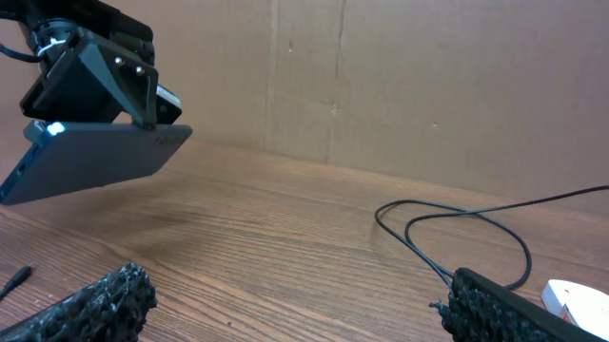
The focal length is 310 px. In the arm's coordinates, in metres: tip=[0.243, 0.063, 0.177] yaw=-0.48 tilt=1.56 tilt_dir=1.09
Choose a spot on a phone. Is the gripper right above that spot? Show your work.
Phone: pixel (83, 156)
Where the gripper would land: below the picture
Gap right in the picture: about -0.168 m
Gap up in the picture: about 0.145 m
Picture right, in the arm's axes = (cos(yaw), sin(yaw)) = (cos(-0.48), sin(-0.48)) = (0.887, -0.462)
Picture up, in the arm's axes = (-sin(yaw), cos(yaw)) = (0.462, 0.887)
Move = gap right * picture right + gap up * picture up = -0.168 * (0.887, -0.462) + 0.145 * (0.462, 0.887) = (-0.082, 0.206) m
New position = tip + move = (0.243, 0.063) + (-0.082, 0.206) = (0.161, 0.269) m
Length of the move = sqrt((-0.082)^2 + 0.206^2) = 0.222 m
Lined up (within 0.02 m)? 0.222 >= 0.02, so no
